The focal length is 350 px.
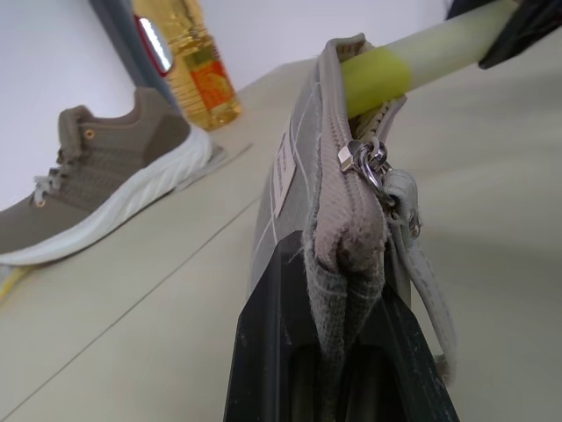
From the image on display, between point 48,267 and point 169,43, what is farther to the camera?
point 169,43

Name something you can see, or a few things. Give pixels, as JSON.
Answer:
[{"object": "grid pouch", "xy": [302, 189]}]

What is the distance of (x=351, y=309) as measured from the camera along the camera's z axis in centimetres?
6.1

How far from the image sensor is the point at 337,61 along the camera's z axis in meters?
0.12

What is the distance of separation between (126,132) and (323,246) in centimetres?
36.5

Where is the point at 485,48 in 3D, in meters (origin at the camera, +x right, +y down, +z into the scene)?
(0.093, -0.075, 0.156)

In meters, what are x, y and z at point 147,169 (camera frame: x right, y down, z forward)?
(-0.149, -0.048, 0.384)

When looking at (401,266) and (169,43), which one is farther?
(169,43)

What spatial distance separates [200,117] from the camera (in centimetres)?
56.5

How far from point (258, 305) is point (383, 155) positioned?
44mm

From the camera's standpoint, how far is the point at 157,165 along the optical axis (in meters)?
0.39

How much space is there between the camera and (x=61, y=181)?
0.35m

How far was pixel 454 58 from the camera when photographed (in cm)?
15.5

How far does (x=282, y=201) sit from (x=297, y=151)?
1.9 centimetres

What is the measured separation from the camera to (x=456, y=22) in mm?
157

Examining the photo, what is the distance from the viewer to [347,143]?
78 millimetres

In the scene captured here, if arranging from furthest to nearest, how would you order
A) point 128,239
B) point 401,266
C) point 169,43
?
1. point 169,43
2. point 128,239
3. point 401,266

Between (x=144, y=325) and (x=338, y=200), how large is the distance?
21.3 centimetres
